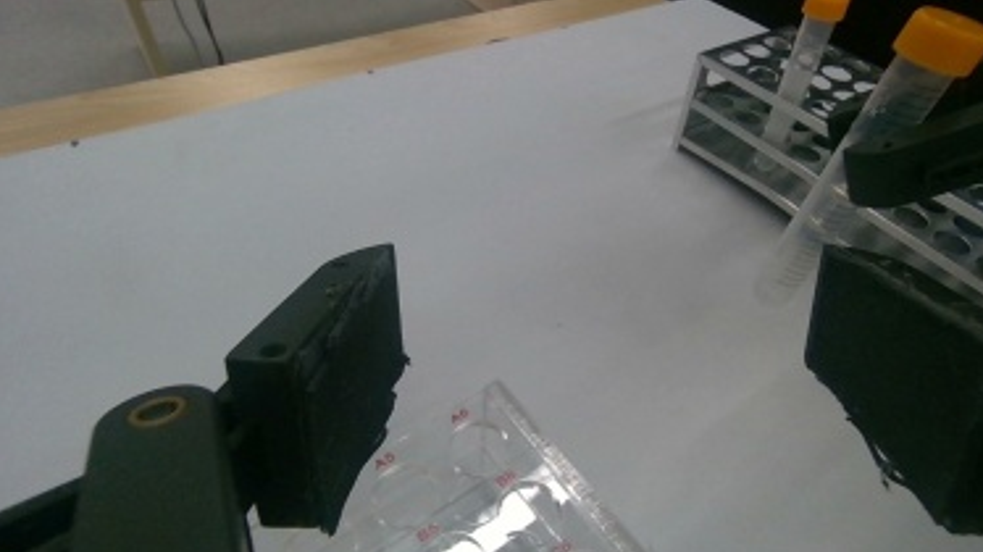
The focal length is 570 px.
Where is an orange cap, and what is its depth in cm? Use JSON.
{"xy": [942, 40], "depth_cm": 15.0}
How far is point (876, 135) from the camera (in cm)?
17.2
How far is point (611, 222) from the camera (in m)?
0.352
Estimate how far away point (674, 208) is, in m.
0.367
